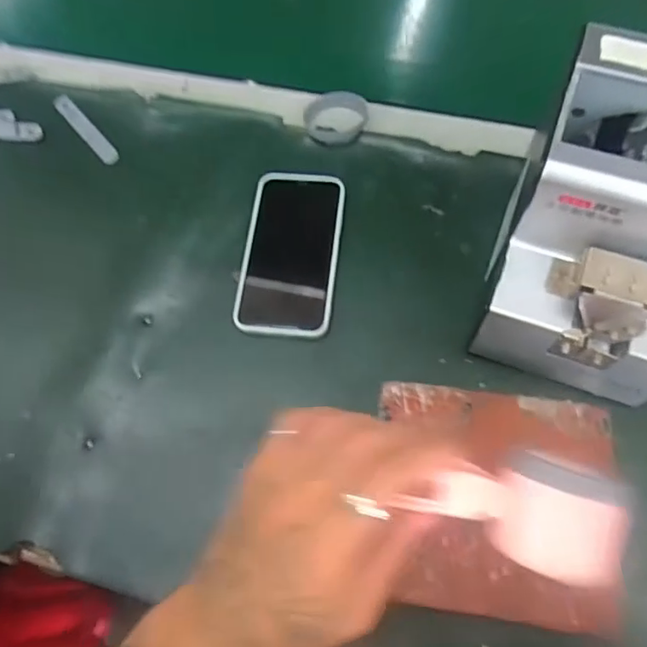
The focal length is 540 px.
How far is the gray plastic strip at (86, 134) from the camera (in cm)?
51.4
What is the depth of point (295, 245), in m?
0.440
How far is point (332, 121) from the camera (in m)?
0.483
